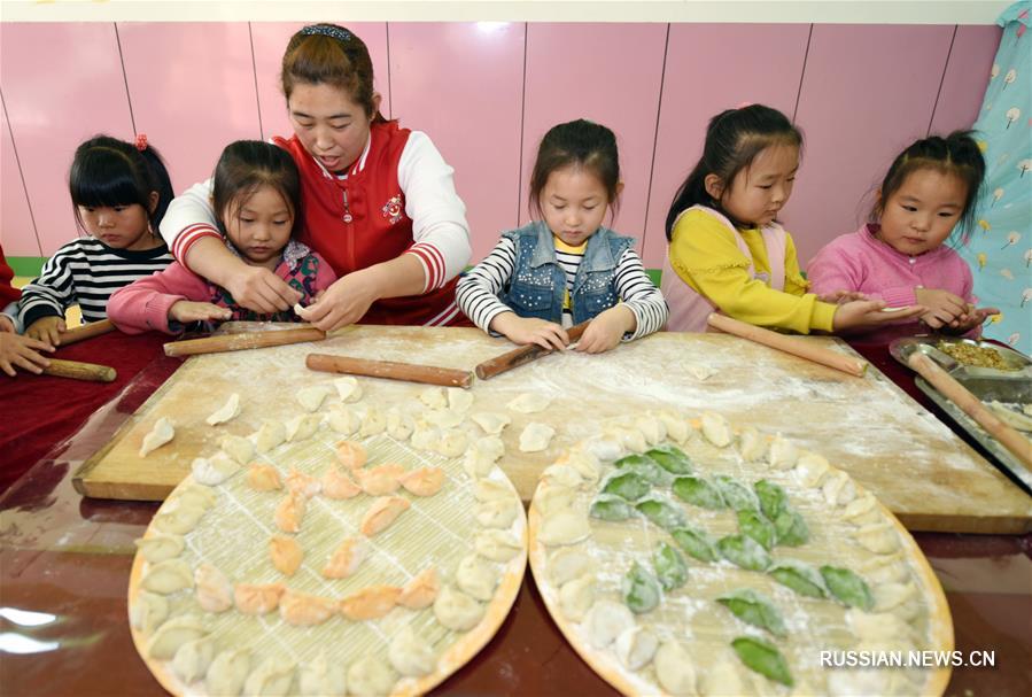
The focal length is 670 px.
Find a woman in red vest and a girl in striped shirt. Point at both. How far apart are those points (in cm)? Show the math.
Woman in red vest: at (347, 201), depth ~ 133.5 cm
Girl in striped shirt: at (566, 255), depth ~ 134.7 cm
Difference in the image plane ~ 44.7 cm
Depth difference = 134.7 - 133.5 = 1.2 cm
Distance = sqrt(difference in the image plane**2 + depth difference**2) = sqrt(44.7**2 + 1.2**2) = 44.7 cm
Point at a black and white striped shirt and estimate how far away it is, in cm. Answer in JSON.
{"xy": [502, 270], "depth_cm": 132.8}
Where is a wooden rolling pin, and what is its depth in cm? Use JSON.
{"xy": [389, 370], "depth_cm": 101.0}
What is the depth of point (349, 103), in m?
1.179
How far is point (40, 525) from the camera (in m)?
0.768
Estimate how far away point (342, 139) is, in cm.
120.4
